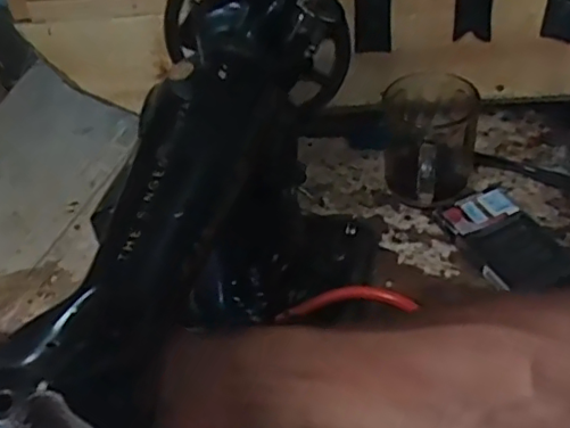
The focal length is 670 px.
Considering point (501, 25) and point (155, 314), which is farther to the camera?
point (501, 25)

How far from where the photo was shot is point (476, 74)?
57.6cm

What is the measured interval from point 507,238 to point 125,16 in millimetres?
355

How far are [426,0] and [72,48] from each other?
305 millimetres

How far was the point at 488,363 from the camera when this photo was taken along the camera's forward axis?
0.348 metres

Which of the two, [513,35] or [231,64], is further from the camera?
[513,35]

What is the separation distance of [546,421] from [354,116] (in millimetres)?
324

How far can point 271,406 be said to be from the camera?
0.355 metres

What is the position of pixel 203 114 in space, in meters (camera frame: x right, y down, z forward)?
(-0.045, -0.054, 0.361)

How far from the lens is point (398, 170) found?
53.2 cm

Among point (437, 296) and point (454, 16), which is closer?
point (437, 296)

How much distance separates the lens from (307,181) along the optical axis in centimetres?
57.6

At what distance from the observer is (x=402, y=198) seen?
0.540m

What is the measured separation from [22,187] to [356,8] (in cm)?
34.2

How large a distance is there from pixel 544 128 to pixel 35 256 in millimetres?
454

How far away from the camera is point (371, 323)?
1.522 feet

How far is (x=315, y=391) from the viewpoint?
0.353m

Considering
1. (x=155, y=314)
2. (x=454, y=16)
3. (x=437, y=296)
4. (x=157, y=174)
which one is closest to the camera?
(x=155, y=314)

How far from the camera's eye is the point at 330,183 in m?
0.575

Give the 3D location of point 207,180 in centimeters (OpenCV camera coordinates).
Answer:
(-4.0, -1.8, 34.5)

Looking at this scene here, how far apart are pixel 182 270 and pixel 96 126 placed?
374 mm

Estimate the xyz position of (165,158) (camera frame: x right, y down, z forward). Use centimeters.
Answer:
(-6.1, -2.8, 33.8)

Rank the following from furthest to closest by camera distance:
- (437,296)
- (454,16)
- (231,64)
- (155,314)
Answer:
(454,16)
(437,296)
(231,64)
(155,314)
